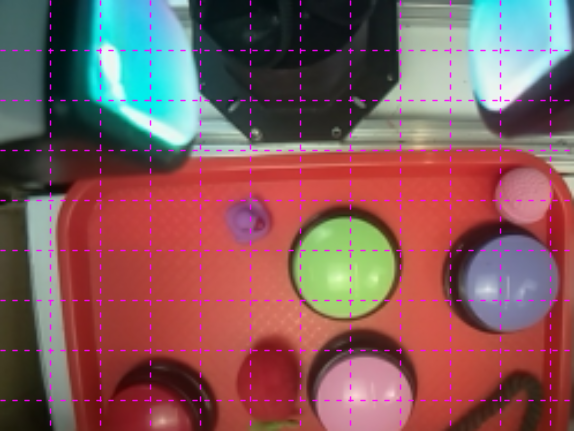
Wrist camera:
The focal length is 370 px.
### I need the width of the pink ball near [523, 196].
I'd say 0.039m.

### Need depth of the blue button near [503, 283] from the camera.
Maybe 0.253m.

